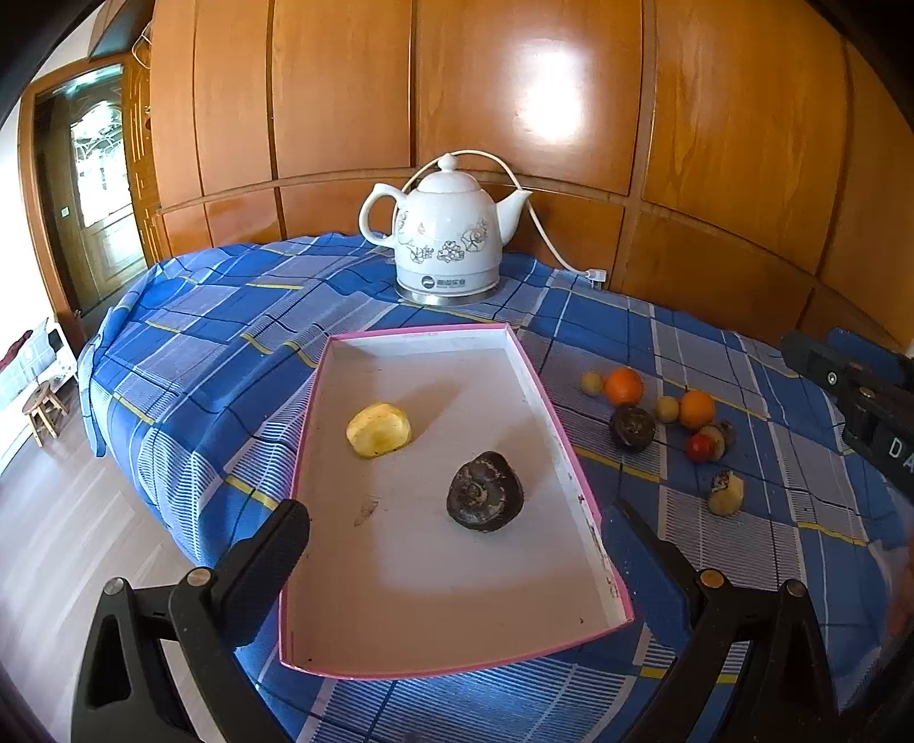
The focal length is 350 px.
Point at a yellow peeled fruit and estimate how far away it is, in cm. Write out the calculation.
Location: (379, 429)
Edges: (349, 441), (407, 417)
Span in pixels = sqrt((407 - 349)**2 + (441 - 417)**2) = 63 px
Actual span ~ 4.8 cm
Distance from the camera = focal length * actual span / span in pixels = 350 * 4.8 / 63 = 26.7 cm
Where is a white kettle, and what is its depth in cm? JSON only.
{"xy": [449, 238], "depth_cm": 39.5}
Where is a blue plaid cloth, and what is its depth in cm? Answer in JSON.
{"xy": [195, 375], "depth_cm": 34.0}
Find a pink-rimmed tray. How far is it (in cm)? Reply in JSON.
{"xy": [392, 591], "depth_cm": 18.5}
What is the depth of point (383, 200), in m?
0.608
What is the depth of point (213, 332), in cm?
42.0
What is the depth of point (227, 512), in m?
0.222
